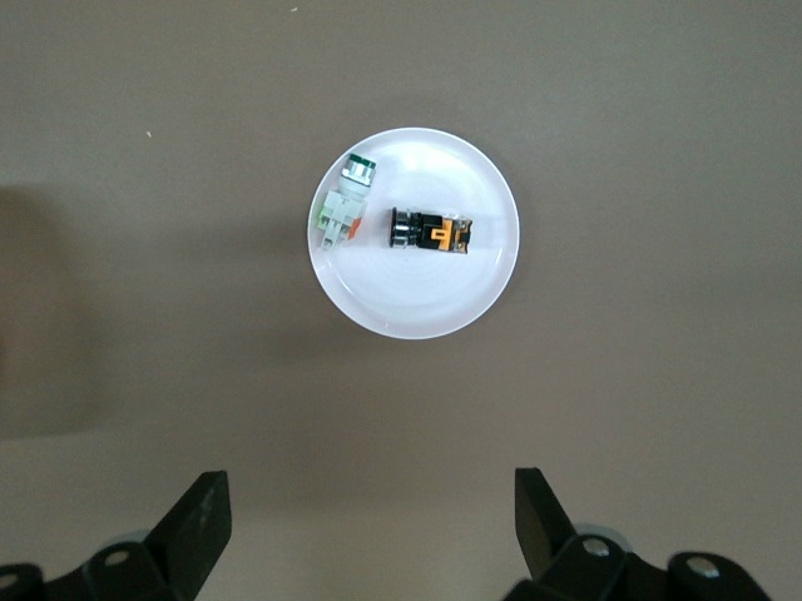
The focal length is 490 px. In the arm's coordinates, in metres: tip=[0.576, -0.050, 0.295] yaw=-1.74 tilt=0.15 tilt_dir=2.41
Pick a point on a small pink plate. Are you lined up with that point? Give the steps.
Small pink plate: pixel (414, 318)
Spot straight below the gripper: (414, 290)
Offset right in the picture ≈ -0.001 m
Offset up in the picture ≈ -0.026 m
Picture right, in the arm's axes = (cos(yaw), sin(yaw)) = (cos(-1.74), sin(-1.74)) = (-0.168, -0.986)
Picture up, in the arm's axes = (-sin(yaw), cos(yaw)) = (0.986, -0.168)
Move = offset right × picture right + offset up × picture up = -0.001 × (-0.168, -0.986) + (-0.026) × (0.986, -0.168) = (-0.025, 0.005) m
New position = tip + move = (0.576, -0.050) + (-0.025, 0.005) = (0.551, -0.045) m
Distance to move = √((-0.025)² + 0.005²) = 0.025 m
Lined up (within 0.02 m)? 0.025 ≥ 0.02, so no
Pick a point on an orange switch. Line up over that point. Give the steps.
Orange switch: pixel (430, 232)
Spot straight below the gripper: (414, 290)
Offset right in the picture ≈ 0.016 m
Offset up in the picture ≈ 0.057 m
Picture right, in the arm's axes = (cos(yaw), sin(yaw)) = (cos(-1.74), sin(-1.74)) = (-0.168, -0.986)
Picture up, in the arm's axes = (-sin(yaw), cos(yaw)) = (0.986, -0.168)
Move = offset right × picture right + offset up × picture up = 0.016 × (-0.168, -0.986) + 0.057 × (0.986, -0.168) = (0.054, -0.025) m
New position = tip + move = (0.576, -0.050) + (0.054, -0.025) = (0.630, -0.075) m
Distance to move = √(0.054² + (-0.025)²) = 0.060 m
Lined up to begin with (within 0.02 m)? 0.060 ≥ 0.02, so no
